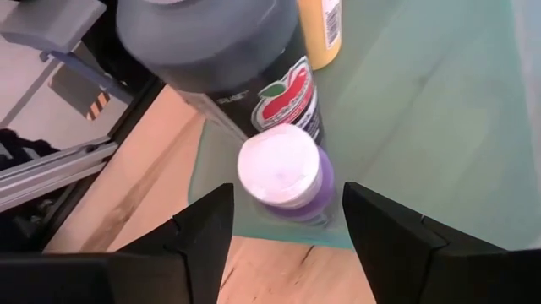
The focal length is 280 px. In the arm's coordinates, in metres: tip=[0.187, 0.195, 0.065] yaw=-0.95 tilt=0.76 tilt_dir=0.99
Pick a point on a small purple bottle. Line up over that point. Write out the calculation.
Small purple bottle: at (287, 176)
Going straight down, the gripper lands at: (295, 198)
Gap right in the image ≈ 0.003 m
Gap up in the image ≈ 0.003 m
Image right, in the arm's axes = (cos(yaw), sin(yaw)) = (cos(-0.95), sin(-0.95)) = (0.582, -0.813)
Image up, in the arm's axes = (-sin(yaw), cos(yaw)) = (0.813, 0.582)
Move = gap right * image right + gap up * image up = 0.003 * (0.582, -0.813) + 0.003 * (0.813, 0.582) = (0.004, -0.001) m
Goal = tip + move = (0.187, 0.195) + (0.004, -0.001) = (0.191, 0.194) m
Distance to move = sqrt(0.004^2 + (-0.001)^2) = 0.004 m
Already lined up (within 0.02 m)? 0.004 < 0.02, so yes
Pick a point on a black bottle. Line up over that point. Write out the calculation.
Black bottle: at (228, 58)
Going straight down, the gripper lands at: (295, 198)
Gap right in the image ≈ -0.001 m
Gap up in the image ≈ 0.023 m
Image right, in the arm's axes = (cos(yaw), sin(yaw)) = (cos(-0.95), sin(-0.95)) = (0.582, -0.813)
Image up, in the arm's axes = (-sin(yaw), cos(yaw)) = (0.813, 0.582)
Move = gap right * image right + gap up * image up = -0.001 * (0.582, -0.813) + 0.023 * (0.813, 0.582) = (0.018, 0.014) m
Goal = tip + move = (0.187, 0.195) + (0.018, 0.014) = (0.205, 0.209) m
Distance to move = sqrt(0.018^2 + 0.014^2) = 0.023 m
Already lined up (within 0.02 m)? 0.023 >= 0.02, so no
